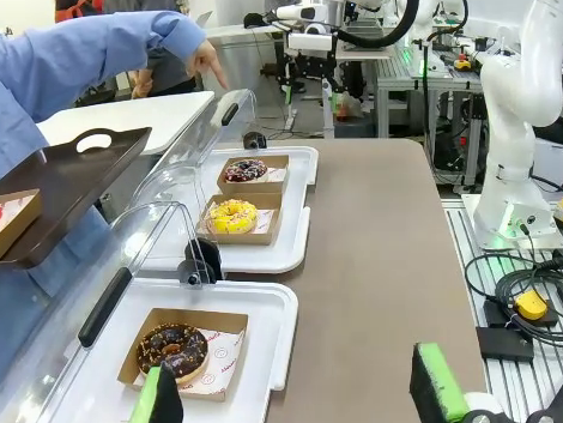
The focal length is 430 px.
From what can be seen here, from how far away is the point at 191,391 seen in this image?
18.75 inches

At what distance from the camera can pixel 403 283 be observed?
63.8cm

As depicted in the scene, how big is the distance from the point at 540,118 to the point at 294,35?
1.602 feet

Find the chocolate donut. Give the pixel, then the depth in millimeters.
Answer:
(174, 350), 519 millimeters

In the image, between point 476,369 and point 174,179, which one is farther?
point 174,179

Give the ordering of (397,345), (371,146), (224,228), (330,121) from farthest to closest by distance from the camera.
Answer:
1. (330,121)
2. (371,146)
3. (224,228)
4. (397,345)

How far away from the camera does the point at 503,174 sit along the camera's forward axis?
0.865m

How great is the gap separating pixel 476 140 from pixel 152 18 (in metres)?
2.095

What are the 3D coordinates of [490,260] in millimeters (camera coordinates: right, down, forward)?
(461, 102, 876)

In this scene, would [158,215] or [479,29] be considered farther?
[479,29]

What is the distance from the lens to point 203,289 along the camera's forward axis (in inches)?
24.66

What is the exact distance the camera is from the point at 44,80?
68.1 cm

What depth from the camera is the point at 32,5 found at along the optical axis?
3791 millimetres

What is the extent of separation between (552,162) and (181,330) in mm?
2146

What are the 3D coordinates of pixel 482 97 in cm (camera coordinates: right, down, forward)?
(114.0, -65.2, 223.2)

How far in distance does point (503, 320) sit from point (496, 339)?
2.02 inches

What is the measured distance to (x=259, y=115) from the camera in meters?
4.569

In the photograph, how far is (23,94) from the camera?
2.168ft
